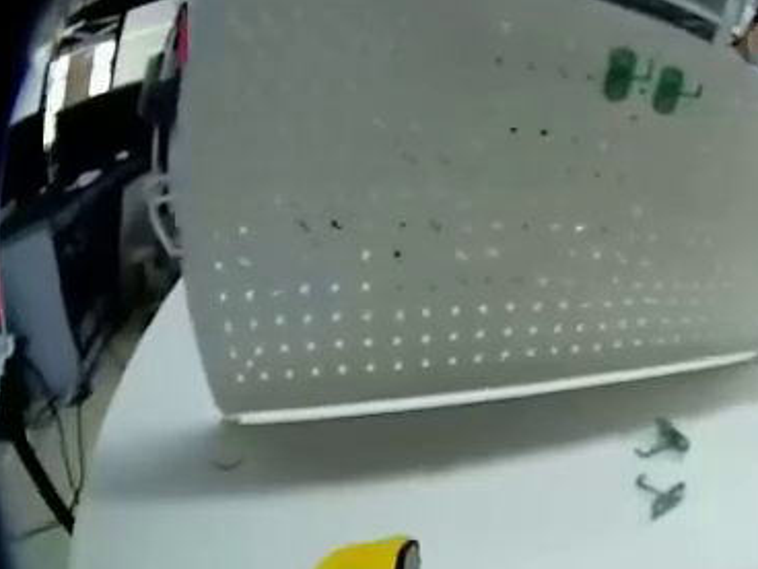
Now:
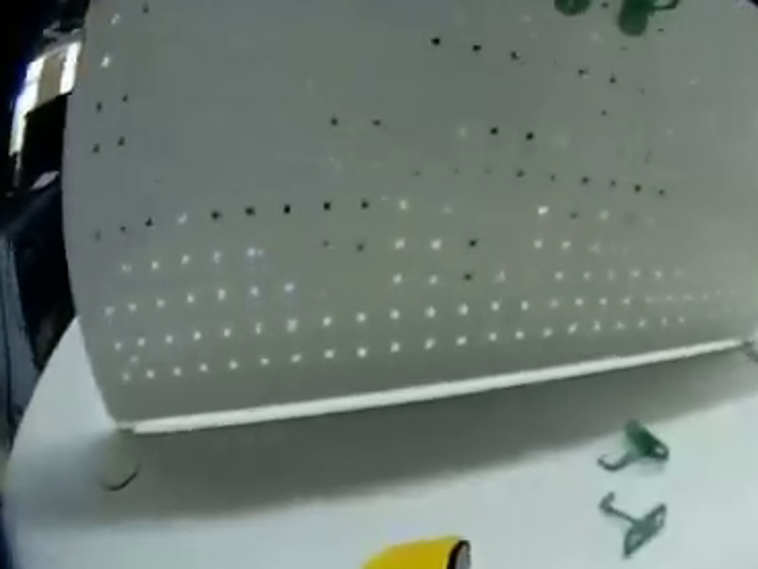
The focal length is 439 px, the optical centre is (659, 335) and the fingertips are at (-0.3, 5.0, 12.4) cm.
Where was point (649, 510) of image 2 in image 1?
[671, 493]
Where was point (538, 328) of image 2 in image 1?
[572, 345]
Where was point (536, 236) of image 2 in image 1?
[574, 273]
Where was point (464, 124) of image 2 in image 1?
[514, 183]
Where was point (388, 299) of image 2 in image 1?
[447, 324]
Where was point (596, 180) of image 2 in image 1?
[628, 228]
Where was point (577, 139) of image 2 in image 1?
[614, 197]
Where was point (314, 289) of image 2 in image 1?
[385, 316]
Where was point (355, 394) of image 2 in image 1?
[418, 396]
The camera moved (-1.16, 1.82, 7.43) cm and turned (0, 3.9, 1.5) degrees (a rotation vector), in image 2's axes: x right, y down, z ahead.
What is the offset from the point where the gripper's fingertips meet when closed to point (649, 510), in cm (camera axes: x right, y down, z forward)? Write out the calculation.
Match in image 1: (671, 493)
Lens distortion: too large to triangulate
Depth ≈ 28.6 cm
Right of the camera ≈ -0.7 cm
Down from the camera ≈ 12.1 cm
Offset = (right, down, depth) − fingertips = (-0.7, 12.1, 28.6) − (-0.3, 5.0, 12.4) = (-0.4, 7.1, 16.2) cm
Would closing now pinch that exact spot? no
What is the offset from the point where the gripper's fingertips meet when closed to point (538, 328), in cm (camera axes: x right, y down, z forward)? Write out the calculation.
Match in image 1: (572, 345)
Lens distortion: small
Corrected for the turn = (572, 345) rotated by (0, -3.9, -1.5) degrees = (541, 348)
Disparity in y = 348 − 328 = 20 px
Pixels from centre = 348 − 335 = 13 px
Depth = (focal length × move down − pixels from centre × move ahead) / disparity = (439 × 1.82 − 13 × 7.43) / 20 = (798.98 − 96.59) / 20 = 702.39 / 20 = 35.1 cm
Right of the camera ≈ -9.9 cm
Down from the camera ≈ -0.5 cm
Offset = (right, down, depth) − fingertips = (-9.9, -0.5, 35.1) − (-0.3, 5.0, 12.4) = (-9.6, -5.5, 22.7) cm
Would closing now pinch that exact spot? no
